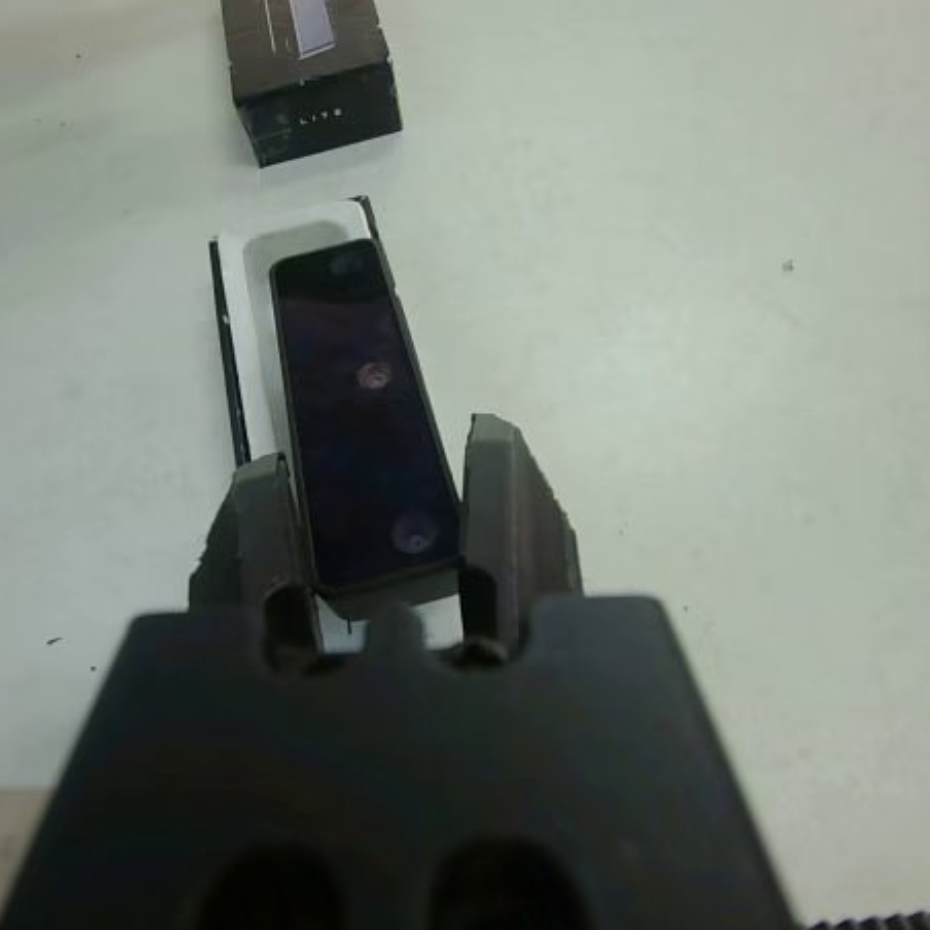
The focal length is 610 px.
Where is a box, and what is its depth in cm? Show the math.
Pixel: (307, 46)
Endpoints: (228, 57), (377, 24)
Size in the image = sqrt((377 - 228)^2 + (57 - 24)^2) = 153 px
True size: about 5.2 cm
Depth = focal length * true size / size in the image = 610 * 5.2 / 153 = 20.7 cm
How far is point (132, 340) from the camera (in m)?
0.192
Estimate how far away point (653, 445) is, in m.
0.156
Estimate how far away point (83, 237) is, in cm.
21.4
